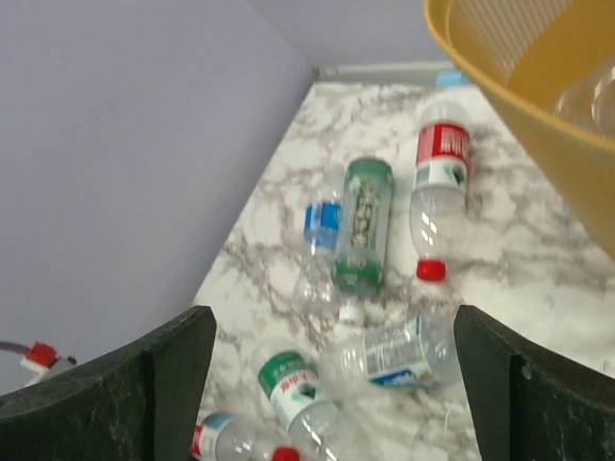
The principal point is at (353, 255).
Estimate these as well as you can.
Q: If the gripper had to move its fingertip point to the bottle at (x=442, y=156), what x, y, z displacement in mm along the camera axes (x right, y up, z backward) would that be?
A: (110, 133, -388)
